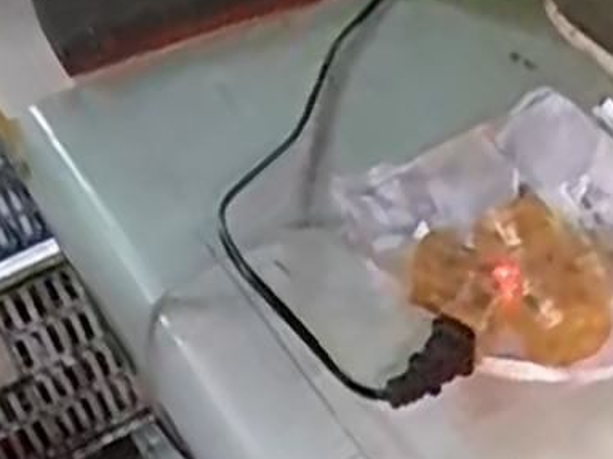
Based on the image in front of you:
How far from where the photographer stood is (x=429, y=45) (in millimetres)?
653

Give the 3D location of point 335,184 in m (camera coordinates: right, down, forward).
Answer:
(0.014, -0.021, 0.570)

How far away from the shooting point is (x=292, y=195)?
584 mm

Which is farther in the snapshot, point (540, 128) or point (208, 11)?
point (208, 11)

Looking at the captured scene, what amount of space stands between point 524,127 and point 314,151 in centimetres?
10.4

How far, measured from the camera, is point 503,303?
1.536ft

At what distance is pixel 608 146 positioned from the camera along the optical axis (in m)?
0.55

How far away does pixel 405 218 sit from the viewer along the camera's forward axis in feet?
1.80

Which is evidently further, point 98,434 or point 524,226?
point 98,434

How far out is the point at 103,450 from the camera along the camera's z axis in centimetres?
143.2

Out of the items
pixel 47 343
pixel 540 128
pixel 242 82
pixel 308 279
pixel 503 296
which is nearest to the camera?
pixel 503 296

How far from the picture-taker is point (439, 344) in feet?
1.52

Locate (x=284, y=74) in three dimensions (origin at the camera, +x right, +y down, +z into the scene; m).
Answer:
(-0.011, -0.082, 0.643)

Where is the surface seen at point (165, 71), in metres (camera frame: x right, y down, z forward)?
(-0.076, -0.086, 0.670)

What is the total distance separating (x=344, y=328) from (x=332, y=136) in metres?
0.13

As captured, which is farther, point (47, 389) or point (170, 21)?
point (47, 389)

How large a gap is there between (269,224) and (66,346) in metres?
0.85

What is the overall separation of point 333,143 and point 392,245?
0.12 metres

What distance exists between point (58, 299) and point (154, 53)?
0.70 meters

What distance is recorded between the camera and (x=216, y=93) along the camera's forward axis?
2.163 feet

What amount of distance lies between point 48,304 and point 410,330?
2.836 feet

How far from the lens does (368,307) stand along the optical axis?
518mm

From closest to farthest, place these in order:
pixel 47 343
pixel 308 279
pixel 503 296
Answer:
pixel 503 296, pixel 308 279, pixel 47 343
